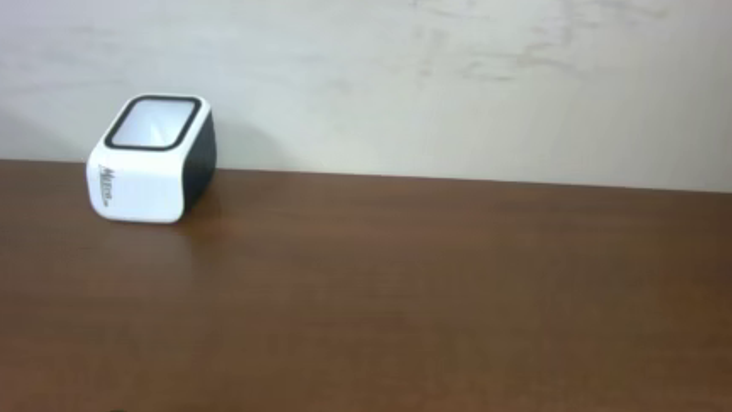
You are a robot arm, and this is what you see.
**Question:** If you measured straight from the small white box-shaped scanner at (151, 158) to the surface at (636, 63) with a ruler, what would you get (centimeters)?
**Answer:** Just about 48.7 cm.

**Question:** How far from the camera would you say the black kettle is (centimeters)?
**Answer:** I don't see a black kettle.

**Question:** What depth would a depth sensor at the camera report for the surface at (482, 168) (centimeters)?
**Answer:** 63.0 cm, roughly.

